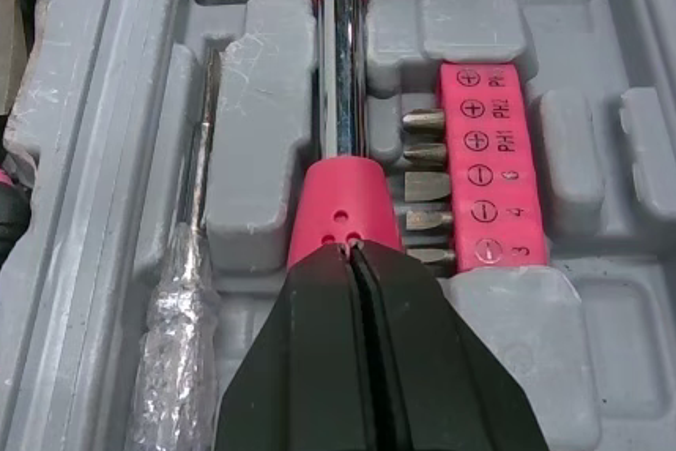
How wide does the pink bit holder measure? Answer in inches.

~0.6 in.

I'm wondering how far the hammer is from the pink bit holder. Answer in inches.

~1.7 in.

